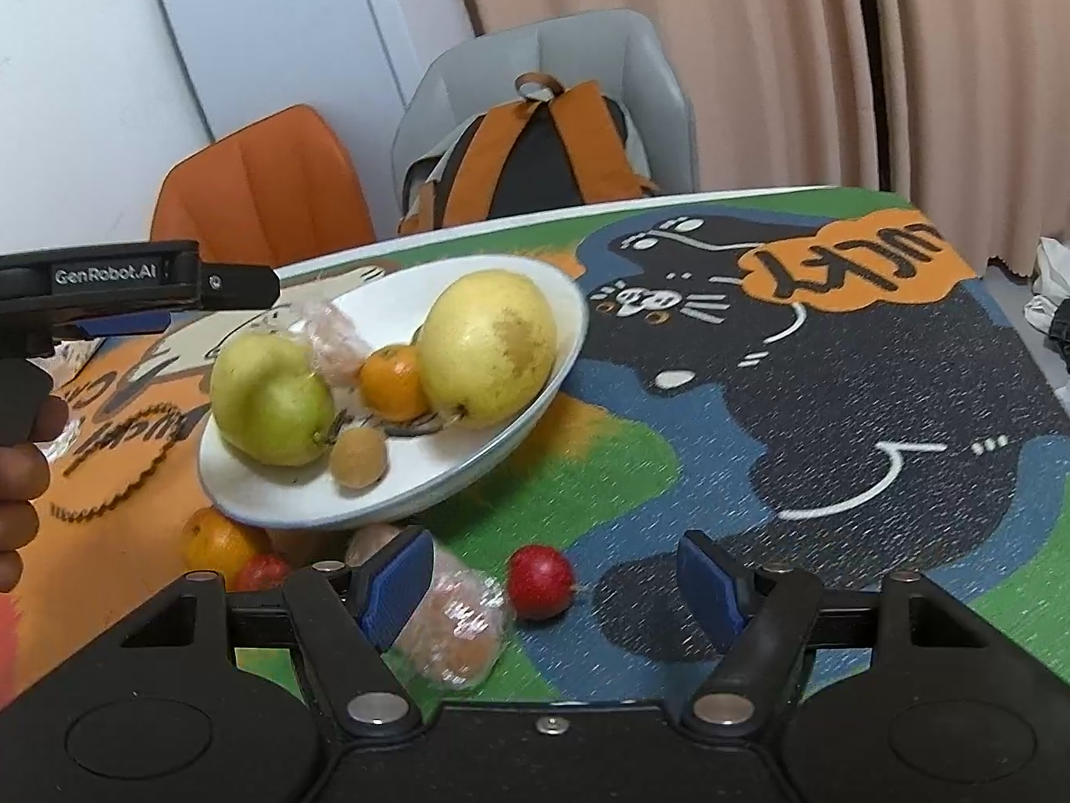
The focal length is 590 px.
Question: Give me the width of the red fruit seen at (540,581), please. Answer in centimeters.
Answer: Best guess: 2.3 centimeters.

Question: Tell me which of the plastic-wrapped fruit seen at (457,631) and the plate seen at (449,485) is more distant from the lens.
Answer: I'd go with the plate.

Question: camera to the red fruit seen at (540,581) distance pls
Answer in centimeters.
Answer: Somewhere near 18.1 centimeters.

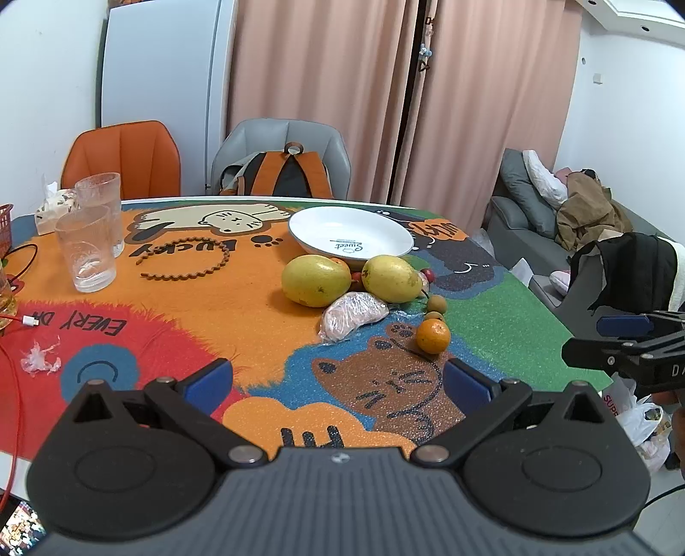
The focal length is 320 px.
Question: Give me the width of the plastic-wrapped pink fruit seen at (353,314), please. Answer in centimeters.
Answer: Best guess: 4.2 centimeters.

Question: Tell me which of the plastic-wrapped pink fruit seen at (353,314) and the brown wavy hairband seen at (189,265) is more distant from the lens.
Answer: I'd go with the brown wavy hairband.

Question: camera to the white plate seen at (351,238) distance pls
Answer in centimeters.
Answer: Somewhere near 56.4 centimeters.

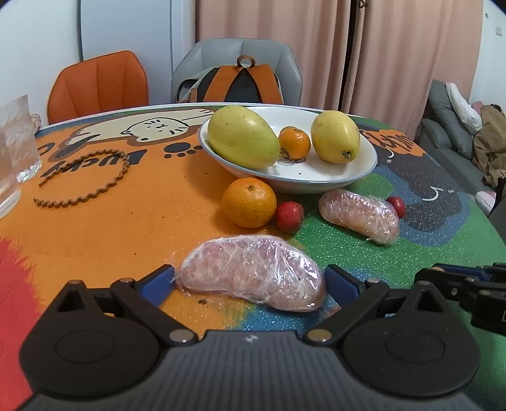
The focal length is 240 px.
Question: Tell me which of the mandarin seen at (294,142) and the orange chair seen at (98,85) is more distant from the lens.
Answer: I'd go with the orange chair.

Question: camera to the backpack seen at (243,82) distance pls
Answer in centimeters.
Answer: Somewhere near 68.8 centimeters.

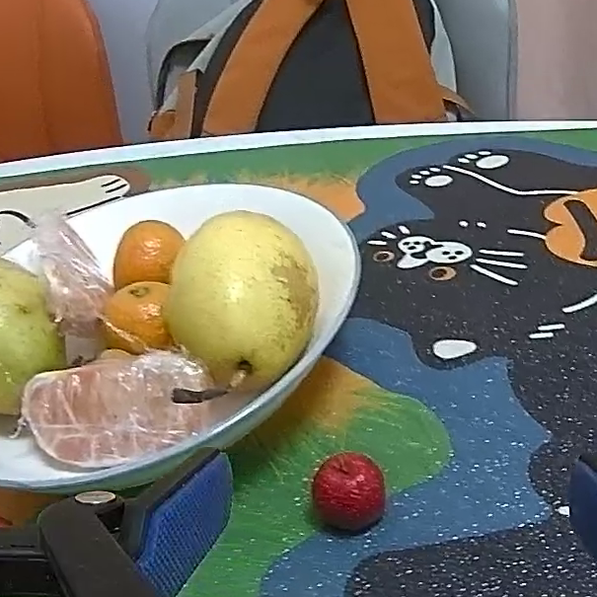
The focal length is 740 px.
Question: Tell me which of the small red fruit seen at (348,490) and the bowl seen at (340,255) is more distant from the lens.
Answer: I'd go with the bowl.

